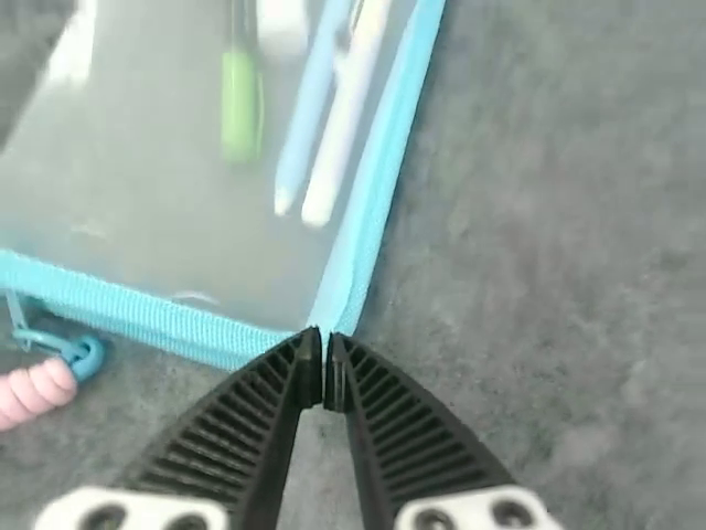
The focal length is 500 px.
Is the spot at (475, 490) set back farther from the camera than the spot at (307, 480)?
nope
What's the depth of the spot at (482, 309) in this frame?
0.20 metres
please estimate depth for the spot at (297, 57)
0.22 metres
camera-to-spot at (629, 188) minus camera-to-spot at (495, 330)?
0.03 metres
